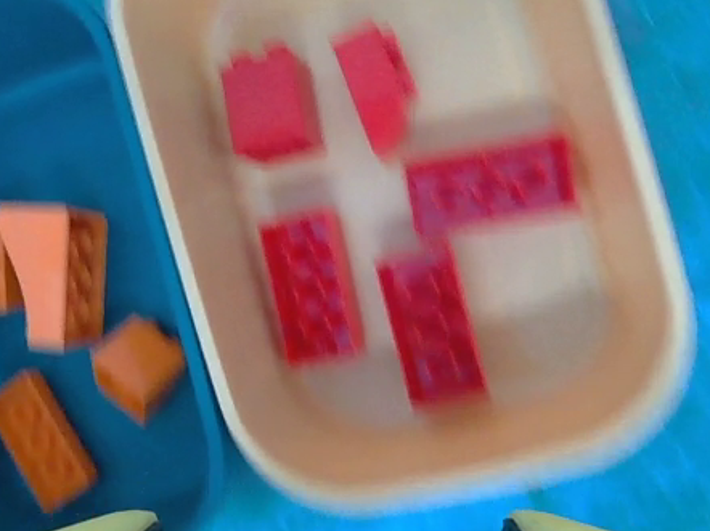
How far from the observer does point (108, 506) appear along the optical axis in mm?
305

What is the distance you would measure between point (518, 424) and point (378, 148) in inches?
4.83

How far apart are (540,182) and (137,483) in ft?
0.774

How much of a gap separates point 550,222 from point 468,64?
7.5 cm

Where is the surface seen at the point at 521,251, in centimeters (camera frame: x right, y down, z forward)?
(6.9, -0.6, 26.7)

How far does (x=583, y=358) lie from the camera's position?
10.23 inches

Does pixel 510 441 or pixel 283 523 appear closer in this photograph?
pixel 510 441

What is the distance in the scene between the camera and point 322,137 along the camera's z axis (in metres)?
0.283

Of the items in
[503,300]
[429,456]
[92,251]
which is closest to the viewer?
[429,456]

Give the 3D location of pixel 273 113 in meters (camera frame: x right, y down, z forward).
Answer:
(-0.033, -0.062, 0.257)

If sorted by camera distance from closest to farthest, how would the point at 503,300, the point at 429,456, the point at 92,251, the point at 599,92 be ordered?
the point at 599,92, the point at 429,456, the point at 503,300, the point at 92,251

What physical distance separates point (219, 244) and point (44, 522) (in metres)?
0.172

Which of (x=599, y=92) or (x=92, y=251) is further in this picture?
(x=92, y=251)

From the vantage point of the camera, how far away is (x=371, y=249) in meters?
0.279

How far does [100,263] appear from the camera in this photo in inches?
11.60

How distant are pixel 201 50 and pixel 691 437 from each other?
267mm

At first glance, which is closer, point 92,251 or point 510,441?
point 510,441

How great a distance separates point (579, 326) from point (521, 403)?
0.040m

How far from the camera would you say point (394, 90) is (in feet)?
0.802

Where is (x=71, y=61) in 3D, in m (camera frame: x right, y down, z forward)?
(-0.137, -0.098, 0.302)

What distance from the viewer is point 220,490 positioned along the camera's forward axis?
229mm

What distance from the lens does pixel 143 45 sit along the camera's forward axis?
239mm

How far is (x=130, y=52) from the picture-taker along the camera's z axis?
0.230 m
